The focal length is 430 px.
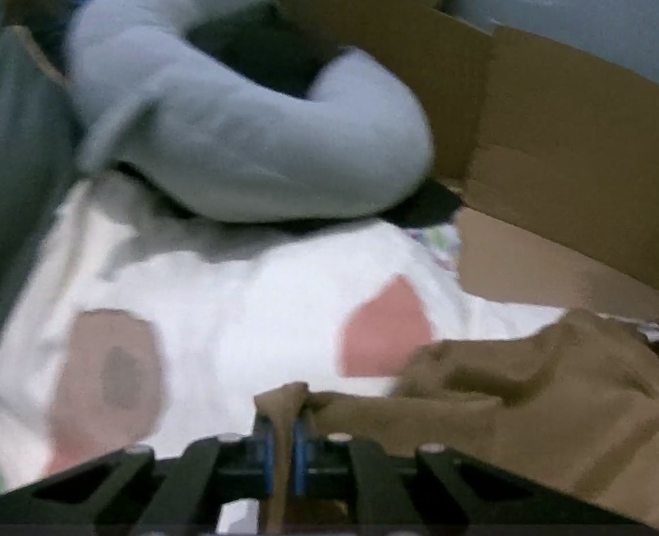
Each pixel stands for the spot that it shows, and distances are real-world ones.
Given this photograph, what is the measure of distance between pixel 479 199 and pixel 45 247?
0.438 metres

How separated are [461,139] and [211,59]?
0.984 feet

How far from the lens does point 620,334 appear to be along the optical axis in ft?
0.888

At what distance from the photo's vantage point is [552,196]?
0.440 metres

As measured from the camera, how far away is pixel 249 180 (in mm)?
233

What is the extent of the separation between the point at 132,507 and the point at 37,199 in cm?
22.5

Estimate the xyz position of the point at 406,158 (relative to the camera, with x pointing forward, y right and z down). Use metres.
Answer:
(0.299, 0.056, -0.078)

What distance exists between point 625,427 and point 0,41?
50.6 cm

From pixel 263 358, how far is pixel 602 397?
0.760ft

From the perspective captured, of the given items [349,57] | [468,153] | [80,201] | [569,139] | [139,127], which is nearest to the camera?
[139,127]

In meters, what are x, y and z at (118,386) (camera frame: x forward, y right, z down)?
(0.207, -0.114, 0.062)

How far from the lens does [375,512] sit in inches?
2.60

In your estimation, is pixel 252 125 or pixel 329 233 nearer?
pixel 252 125

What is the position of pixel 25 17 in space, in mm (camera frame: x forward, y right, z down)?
(250, -243, -223)

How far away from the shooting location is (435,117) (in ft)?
1.433

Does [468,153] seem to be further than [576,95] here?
Yes

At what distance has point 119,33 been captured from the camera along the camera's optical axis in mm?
218

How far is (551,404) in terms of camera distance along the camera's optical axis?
24.2 centimetres

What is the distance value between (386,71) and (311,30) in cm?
9.5

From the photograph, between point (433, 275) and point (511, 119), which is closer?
point (433, 275)

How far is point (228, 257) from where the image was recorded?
25.9cm

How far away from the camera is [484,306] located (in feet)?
1.085

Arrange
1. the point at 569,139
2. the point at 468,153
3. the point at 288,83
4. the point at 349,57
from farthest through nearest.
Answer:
the point at 468,153
the point at 569,139
the point at 349,57
the point at 288,83
